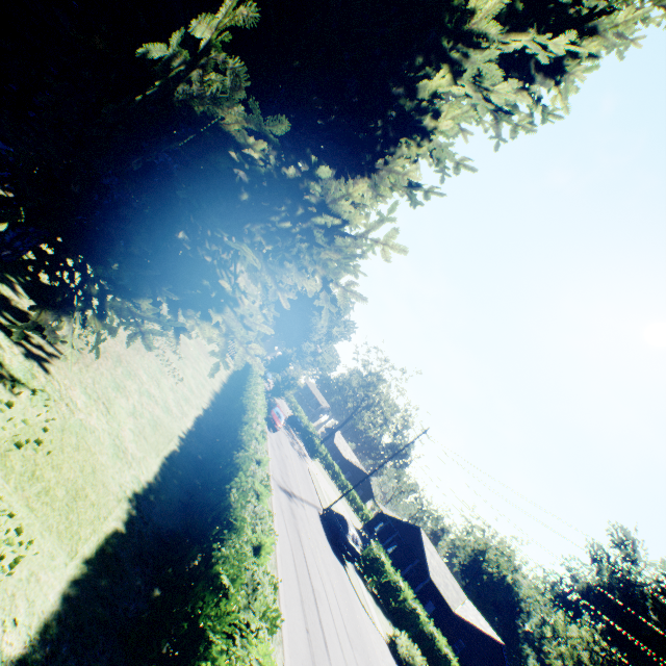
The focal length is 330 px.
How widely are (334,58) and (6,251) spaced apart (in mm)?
8230

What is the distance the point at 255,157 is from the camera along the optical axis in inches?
277

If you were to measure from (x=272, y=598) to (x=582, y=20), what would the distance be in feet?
48.7

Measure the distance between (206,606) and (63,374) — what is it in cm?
553

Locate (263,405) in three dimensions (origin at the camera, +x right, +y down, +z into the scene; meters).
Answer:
(-3.83, 4.01, 18.45)

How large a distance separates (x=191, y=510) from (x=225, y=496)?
134 centimetres

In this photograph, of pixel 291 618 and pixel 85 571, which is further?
pixel 291 618

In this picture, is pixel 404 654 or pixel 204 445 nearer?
pixel 204 445

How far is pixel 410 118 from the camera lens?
7.37m

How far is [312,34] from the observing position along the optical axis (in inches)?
298

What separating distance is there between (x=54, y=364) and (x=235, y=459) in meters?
4.62

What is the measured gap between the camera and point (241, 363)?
8.62m

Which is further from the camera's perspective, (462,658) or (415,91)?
(462,658)

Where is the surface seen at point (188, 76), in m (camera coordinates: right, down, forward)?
(-2.13, -3.79, 4.91)

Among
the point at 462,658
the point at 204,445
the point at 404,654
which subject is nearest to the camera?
the point at 204,445

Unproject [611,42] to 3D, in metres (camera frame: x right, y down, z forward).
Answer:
(7.63, -7.97, 9.12)

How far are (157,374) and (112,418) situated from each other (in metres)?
4.74

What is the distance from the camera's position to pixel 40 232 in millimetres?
7559

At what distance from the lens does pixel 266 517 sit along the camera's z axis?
695 centimetres

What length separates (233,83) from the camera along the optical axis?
4797mm

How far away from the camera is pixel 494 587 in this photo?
2333 inches

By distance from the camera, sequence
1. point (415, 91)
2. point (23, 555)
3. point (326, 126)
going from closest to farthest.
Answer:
point (23, 555), point (415, 91), point (326, 126)

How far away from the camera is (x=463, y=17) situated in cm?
754
